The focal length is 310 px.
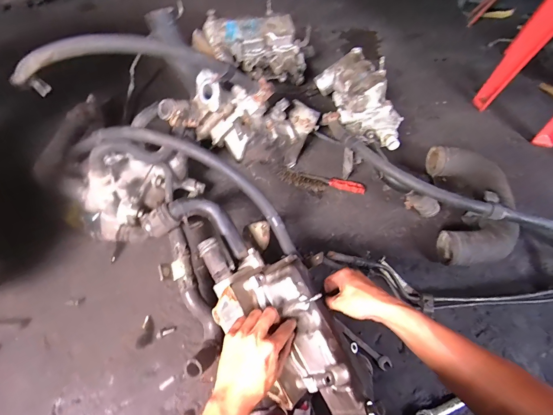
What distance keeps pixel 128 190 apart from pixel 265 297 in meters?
0.355

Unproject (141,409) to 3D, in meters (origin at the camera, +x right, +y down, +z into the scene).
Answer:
(-0.236, 0.353, 0.541)

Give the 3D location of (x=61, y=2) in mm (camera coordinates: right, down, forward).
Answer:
(-873, -832, 1252)

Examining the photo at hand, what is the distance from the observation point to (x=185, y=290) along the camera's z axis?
58.2 centimetres

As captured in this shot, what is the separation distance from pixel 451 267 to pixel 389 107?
41.5 centimetres

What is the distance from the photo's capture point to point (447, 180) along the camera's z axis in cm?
84.2

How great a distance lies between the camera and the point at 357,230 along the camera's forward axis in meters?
0.758

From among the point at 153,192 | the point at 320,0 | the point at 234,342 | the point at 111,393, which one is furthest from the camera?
the point at 320,0

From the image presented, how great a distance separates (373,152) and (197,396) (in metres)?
0.594

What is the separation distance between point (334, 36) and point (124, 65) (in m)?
0.802

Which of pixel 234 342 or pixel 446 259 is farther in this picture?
pixel 446 259

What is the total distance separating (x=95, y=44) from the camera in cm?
48.2

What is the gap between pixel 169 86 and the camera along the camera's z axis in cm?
94.8

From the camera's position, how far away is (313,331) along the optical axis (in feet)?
1.508

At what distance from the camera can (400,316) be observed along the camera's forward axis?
16.75 inches

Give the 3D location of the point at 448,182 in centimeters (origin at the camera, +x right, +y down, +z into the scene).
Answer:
(47.1, -7.0, 84.7)

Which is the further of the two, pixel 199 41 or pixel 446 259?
pixel 446 259

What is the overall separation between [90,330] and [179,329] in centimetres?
17.3

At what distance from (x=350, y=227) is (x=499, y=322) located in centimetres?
36.9

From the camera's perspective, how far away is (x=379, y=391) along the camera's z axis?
1.867 ft

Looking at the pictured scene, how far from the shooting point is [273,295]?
1.604ft

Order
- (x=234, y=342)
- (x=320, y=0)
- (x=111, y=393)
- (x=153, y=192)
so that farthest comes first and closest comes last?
(x=320, y=0), (x=153, y=192), (x=111, y=393), (x=234, y=342)

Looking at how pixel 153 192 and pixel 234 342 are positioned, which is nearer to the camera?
pixel 234 342
